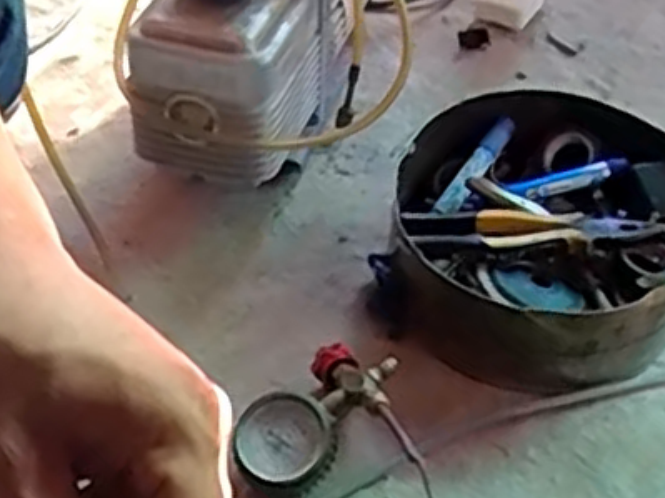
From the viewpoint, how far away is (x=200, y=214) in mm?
847

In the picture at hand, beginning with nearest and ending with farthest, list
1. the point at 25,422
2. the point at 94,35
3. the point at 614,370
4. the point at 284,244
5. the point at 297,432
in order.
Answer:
the point at 25,422 → the point at 297,432 → the point at 614,370 → the point at 284,244 → the point at 94,35

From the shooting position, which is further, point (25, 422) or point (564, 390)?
point (564, 390)

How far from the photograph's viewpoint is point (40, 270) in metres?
0.303

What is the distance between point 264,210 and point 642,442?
37.2 cm

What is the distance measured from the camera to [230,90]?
0.751 m

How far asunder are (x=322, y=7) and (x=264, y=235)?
0.203 metres

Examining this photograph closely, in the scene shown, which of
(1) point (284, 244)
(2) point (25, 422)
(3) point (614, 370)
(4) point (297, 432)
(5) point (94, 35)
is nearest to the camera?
(2) point (25, 422)

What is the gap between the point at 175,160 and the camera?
80.3cm

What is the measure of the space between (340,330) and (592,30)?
1.742ft

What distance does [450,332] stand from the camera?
72.4 centimetres

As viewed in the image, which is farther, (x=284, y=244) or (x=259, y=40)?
(x=284, y=244)

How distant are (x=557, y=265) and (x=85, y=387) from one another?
0.520 m

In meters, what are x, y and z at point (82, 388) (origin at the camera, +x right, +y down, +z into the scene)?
(-0.070, 0.039, 0.279)

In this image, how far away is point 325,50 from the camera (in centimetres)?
89.1

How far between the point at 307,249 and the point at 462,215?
0.143 metres

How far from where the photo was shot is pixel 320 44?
87.6 centimetres

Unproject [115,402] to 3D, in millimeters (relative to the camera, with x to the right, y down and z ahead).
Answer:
(-61, 43, 279)

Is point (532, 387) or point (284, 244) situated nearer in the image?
point (532, 387)

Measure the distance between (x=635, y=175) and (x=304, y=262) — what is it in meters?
0.278

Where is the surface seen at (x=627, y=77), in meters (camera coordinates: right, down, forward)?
(0.319, -0.186, 1.049)

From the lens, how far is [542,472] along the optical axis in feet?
2.208

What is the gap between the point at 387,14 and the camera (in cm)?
106.8
